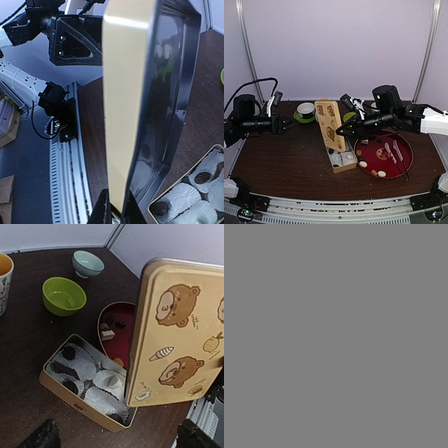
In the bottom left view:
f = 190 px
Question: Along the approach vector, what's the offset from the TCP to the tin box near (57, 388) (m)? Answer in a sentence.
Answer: Looking down the gripper's axis, the fingertips are behind the tin box near (57, 388) by 0.181 meters.

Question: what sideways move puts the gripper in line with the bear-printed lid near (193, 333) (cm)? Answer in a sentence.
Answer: The arm's lateral step to align the jaws with the bear-printed lid near (193, 333) is 6.9 centimeters to the right.

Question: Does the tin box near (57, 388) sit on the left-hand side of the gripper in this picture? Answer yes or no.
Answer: yes

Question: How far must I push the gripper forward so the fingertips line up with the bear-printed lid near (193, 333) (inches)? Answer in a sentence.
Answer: The along-axis distance from the fingertips to the bear-printed lid near (193, 333) works out to 3.5 inches.

